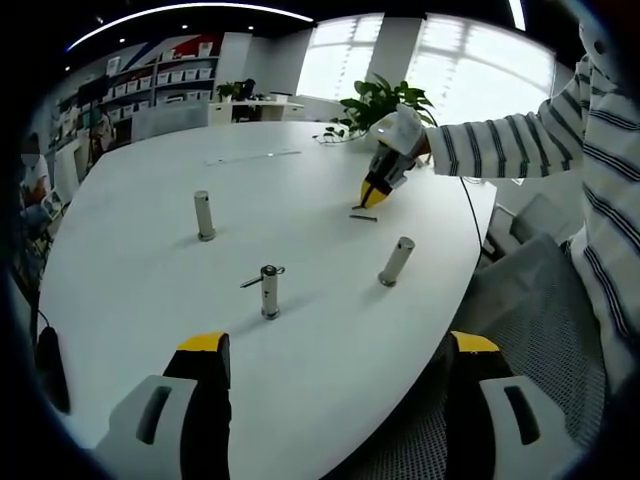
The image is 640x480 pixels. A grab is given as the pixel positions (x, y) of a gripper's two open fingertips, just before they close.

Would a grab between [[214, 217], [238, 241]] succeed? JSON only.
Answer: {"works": false, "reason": "misses"}

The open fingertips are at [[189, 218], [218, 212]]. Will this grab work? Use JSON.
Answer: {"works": true}

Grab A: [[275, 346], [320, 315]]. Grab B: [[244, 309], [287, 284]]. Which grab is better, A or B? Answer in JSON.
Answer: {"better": "B", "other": "misses"}

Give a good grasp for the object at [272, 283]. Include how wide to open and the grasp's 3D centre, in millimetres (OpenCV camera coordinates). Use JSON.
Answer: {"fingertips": [[256, 273], [281, 318]], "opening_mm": 53, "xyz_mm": [-57, 44, 175]}

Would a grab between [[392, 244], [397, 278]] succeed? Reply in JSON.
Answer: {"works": true}

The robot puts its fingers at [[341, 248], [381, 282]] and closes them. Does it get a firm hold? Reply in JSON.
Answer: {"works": false, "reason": "misses"}

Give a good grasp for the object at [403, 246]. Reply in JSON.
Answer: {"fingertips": [[392, 246], [404, 276]]}

